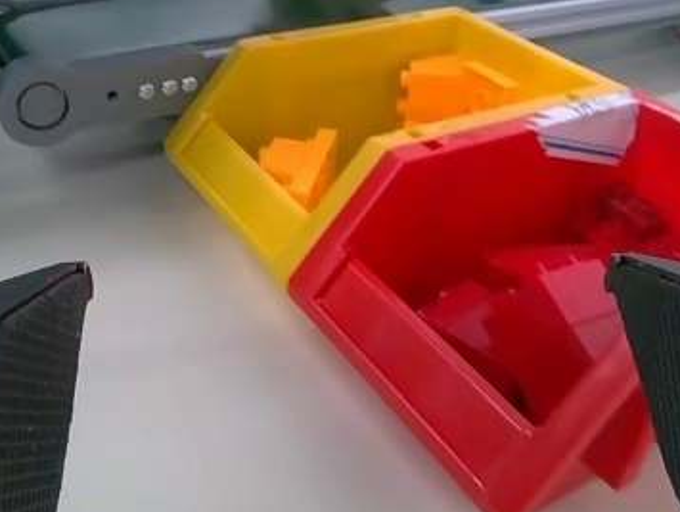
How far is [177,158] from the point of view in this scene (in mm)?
353

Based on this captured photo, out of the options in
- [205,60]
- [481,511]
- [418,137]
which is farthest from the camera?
[205,60]

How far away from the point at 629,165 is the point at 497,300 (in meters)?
0.125

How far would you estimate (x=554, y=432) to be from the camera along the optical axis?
0.702ft

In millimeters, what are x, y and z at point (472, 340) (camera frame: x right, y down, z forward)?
(45, 29, 266)

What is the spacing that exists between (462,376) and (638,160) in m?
0.162

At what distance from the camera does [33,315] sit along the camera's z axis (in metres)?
0.079

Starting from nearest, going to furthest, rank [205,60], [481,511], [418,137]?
1. [481,511]
2. [418,137]
3. [205,60]

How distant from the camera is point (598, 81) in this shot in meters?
0.350

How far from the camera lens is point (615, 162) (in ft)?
1.136

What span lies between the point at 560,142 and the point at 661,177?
0.176 feet

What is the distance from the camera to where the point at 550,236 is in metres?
0.341

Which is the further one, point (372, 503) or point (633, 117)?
point (633, 117)

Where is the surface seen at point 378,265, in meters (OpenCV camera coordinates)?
(0.014, 0.003, 0.288)

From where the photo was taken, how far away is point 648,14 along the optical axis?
21.10 inches

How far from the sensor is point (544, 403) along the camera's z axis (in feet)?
0.804

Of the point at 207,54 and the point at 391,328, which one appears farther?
the point at 207,54

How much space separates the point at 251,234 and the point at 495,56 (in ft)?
0.561

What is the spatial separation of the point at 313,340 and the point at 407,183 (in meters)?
0.071

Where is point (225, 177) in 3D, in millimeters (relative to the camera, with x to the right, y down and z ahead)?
(-52, -35, 335)

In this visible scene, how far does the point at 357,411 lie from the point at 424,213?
0.078 meters

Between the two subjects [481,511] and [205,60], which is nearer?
[481,511]

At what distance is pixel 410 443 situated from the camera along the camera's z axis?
0.258 m
